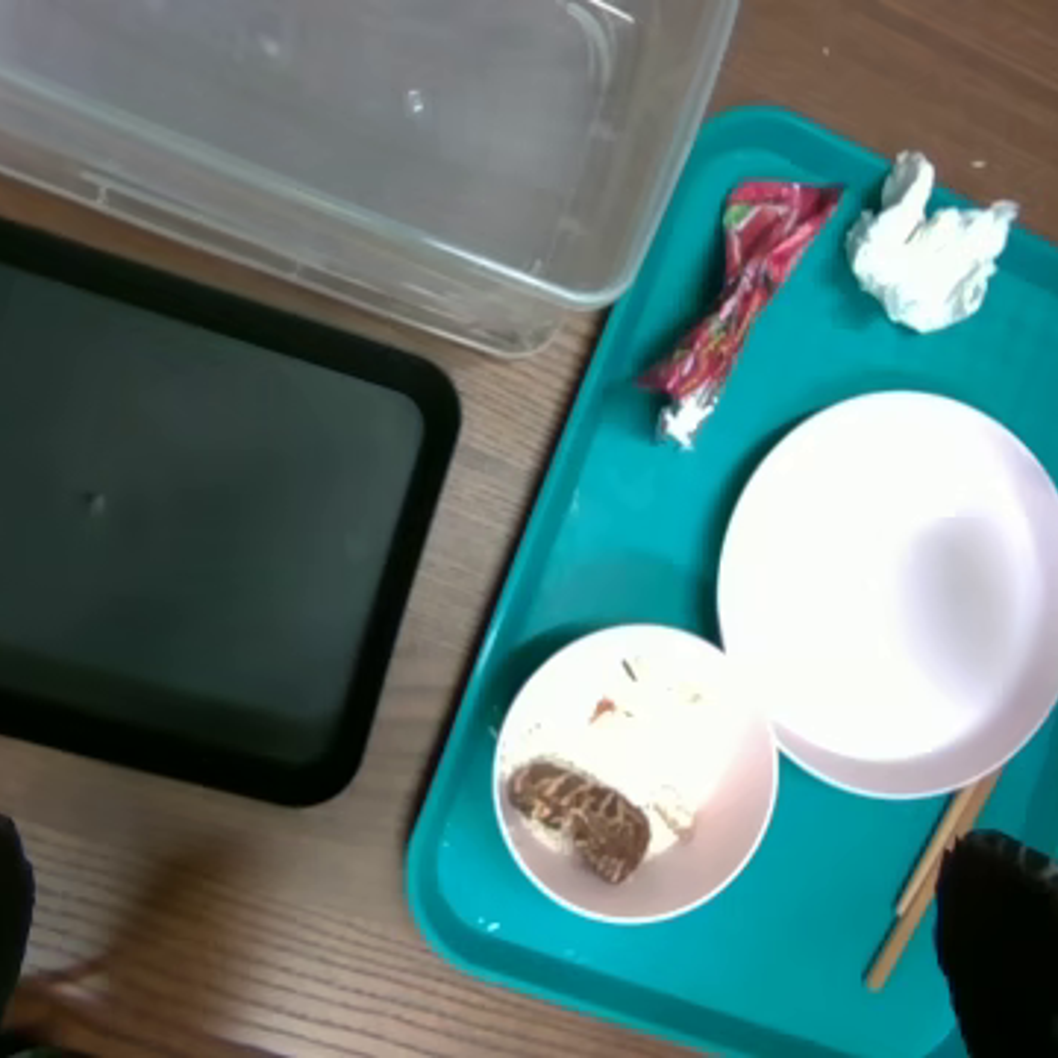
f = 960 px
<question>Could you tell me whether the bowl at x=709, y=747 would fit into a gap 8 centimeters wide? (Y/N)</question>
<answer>N</answer>
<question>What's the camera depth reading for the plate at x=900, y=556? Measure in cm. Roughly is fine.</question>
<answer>45 centimeters</answer>
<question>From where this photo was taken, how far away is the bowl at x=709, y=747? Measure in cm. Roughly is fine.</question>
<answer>42 centimeters</answer>
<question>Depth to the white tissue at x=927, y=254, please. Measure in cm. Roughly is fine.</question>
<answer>43 centimeters</answer>
